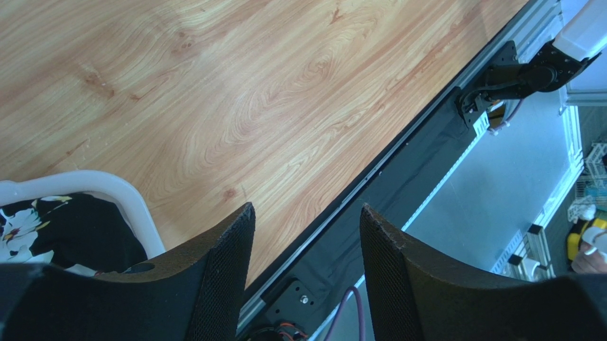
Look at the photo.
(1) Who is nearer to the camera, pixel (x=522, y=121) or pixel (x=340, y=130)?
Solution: Pixel (x=340, y=130).
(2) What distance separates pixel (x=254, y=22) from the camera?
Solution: Approx. 13.5 inches.
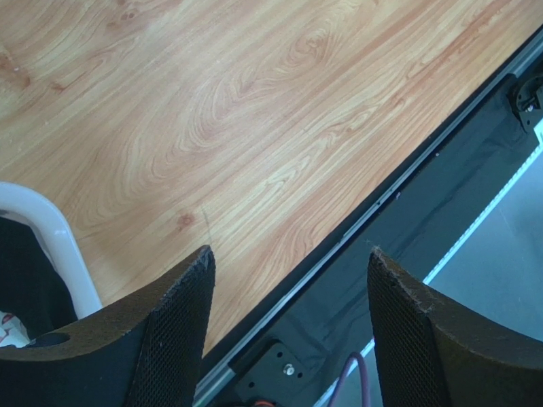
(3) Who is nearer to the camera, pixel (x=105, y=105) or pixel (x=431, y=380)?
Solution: Pixel (x=431, y=380).
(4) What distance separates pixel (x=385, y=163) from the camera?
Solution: Approx. 18.7 inches.
